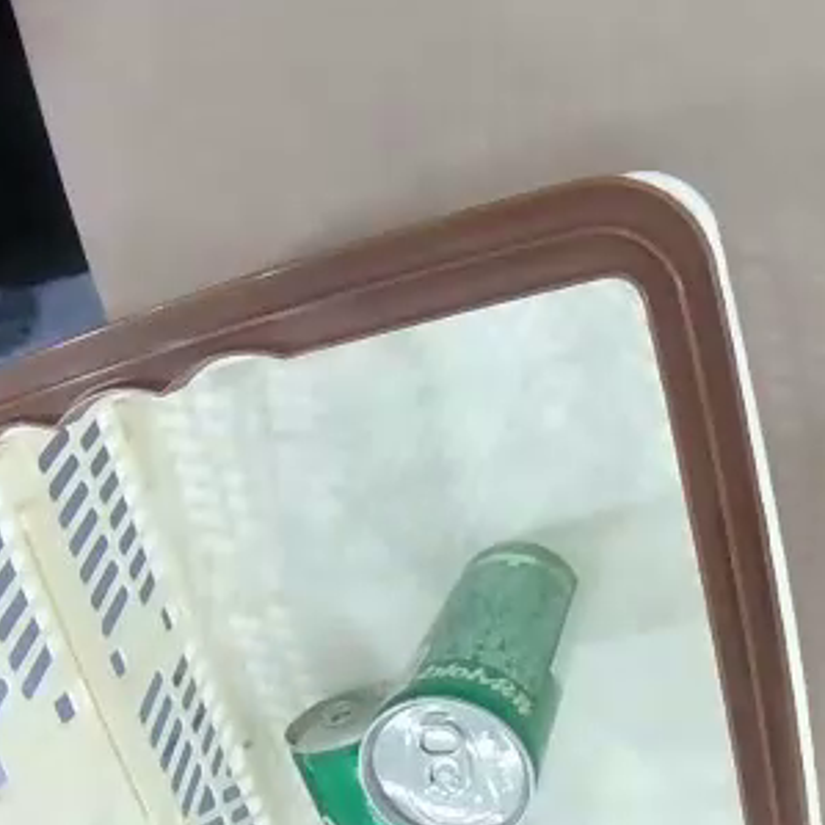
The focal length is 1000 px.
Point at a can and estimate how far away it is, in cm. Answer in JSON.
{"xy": [456, 740], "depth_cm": 27.9}
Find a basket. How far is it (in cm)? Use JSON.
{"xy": [59, 589], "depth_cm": 34.6}
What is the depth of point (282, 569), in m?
0.420
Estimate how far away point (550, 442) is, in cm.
37.2
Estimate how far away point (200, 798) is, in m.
0.407
